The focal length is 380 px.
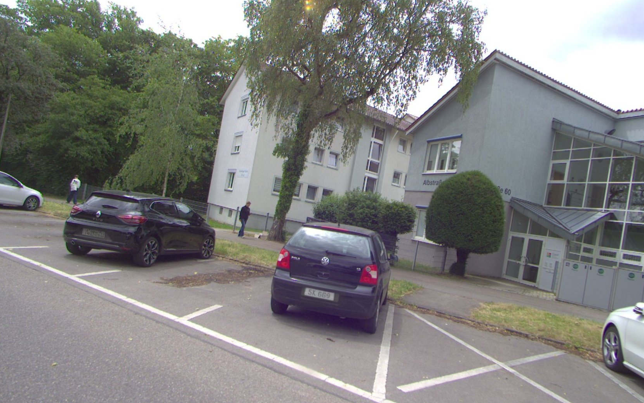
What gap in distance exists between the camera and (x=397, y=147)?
30540 millimetres

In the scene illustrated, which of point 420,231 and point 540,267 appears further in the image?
point 420,231

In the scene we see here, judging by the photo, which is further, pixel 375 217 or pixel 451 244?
pixel 375 217

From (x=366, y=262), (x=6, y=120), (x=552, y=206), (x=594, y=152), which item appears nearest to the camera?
(x=366, y=262)

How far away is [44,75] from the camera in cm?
2199

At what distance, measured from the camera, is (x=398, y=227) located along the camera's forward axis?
572 inches

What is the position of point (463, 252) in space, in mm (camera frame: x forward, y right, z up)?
(14537, 5496, -1898)

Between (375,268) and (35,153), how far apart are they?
33.6m

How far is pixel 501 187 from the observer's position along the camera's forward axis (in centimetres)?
1704

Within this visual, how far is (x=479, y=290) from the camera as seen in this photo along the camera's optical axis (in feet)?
36.6

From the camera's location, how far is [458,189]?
45.2 feet

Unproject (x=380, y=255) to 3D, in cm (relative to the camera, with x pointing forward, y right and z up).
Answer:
(563, 88, -77)

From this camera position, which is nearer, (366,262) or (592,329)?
(366,262)

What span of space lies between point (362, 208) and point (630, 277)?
8.97 m

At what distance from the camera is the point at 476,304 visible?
8896 mm

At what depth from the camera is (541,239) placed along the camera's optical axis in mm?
15943

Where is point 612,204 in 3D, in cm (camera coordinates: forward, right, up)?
(1876, 1475, -11)

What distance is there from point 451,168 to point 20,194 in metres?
20.6

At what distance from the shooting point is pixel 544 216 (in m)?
16.0

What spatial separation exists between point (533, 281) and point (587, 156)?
721cm

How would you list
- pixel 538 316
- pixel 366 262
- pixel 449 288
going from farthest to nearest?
1. pixel 449 288
2. pixel 538 316
3. pixel 366 262

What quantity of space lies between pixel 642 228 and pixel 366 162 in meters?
16.5

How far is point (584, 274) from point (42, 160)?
33631 mm
